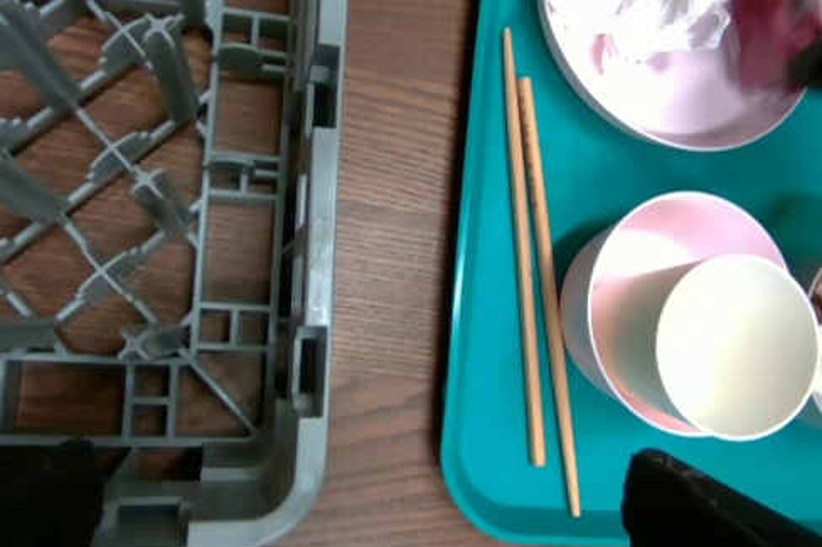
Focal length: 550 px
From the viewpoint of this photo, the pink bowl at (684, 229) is 29 cm away.
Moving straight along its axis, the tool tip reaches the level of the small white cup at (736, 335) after 12 cm.
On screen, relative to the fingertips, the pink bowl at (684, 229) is higher.
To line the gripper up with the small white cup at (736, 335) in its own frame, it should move 16 cm to the right and 5 cm down.
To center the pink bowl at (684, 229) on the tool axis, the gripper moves 17 cm to the right and 3 cm down.
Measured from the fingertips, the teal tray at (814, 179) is 40 cm away.
